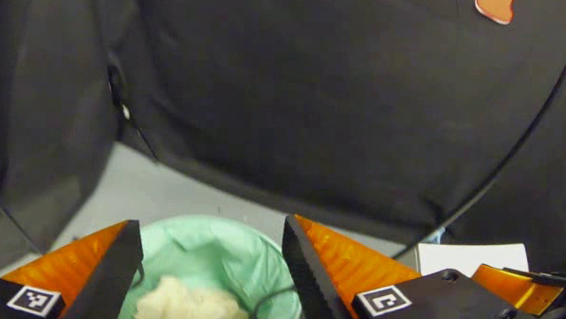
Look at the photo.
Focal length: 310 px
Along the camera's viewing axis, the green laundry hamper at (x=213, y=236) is 66.3 centimeters out.
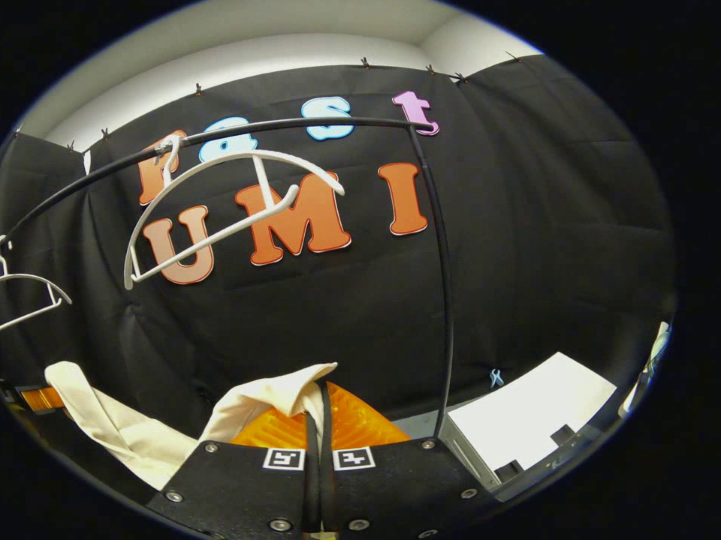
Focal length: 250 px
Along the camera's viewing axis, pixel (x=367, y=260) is 88.5 centimeters out.
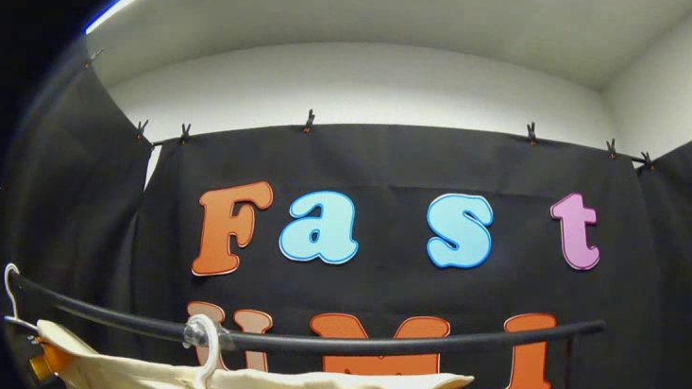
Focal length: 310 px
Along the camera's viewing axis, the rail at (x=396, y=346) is 22.7 centimeters out.
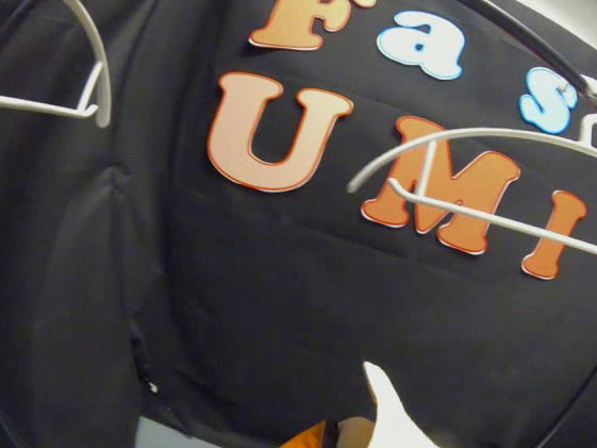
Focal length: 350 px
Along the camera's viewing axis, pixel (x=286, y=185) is 78.7 centimeters out.
